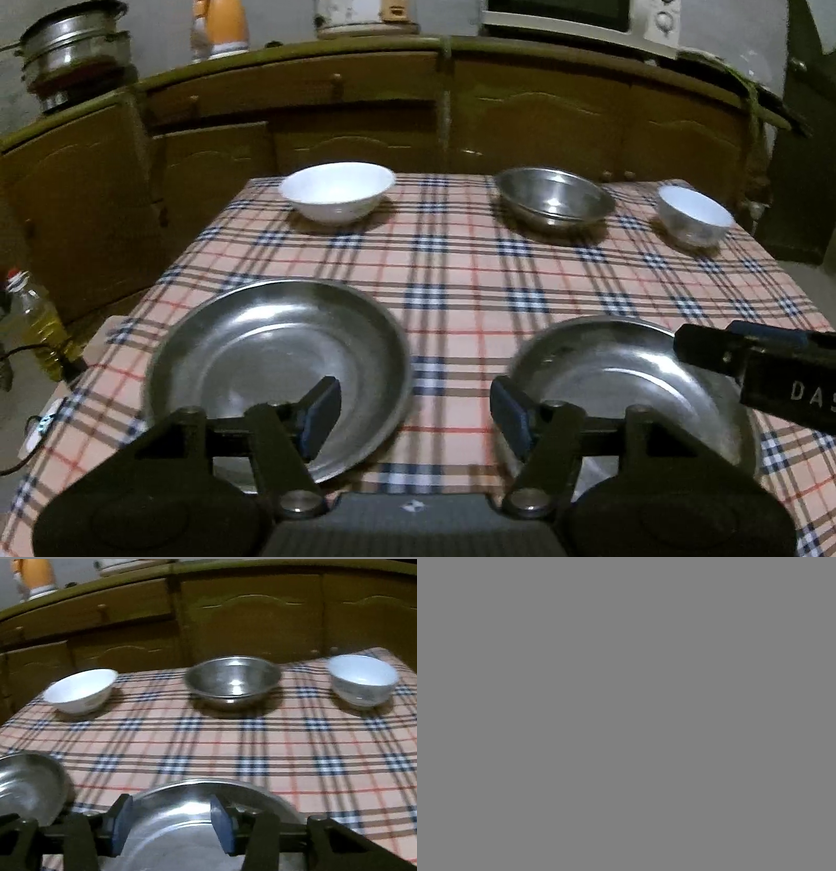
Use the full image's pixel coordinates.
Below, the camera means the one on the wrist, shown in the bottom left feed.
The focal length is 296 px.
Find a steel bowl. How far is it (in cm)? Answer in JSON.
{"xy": [232, 680], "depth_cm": 53.6}
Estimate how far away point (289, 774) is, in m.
0.329
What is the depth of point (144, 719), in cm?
50.3
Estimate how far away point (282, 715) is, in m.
0.444
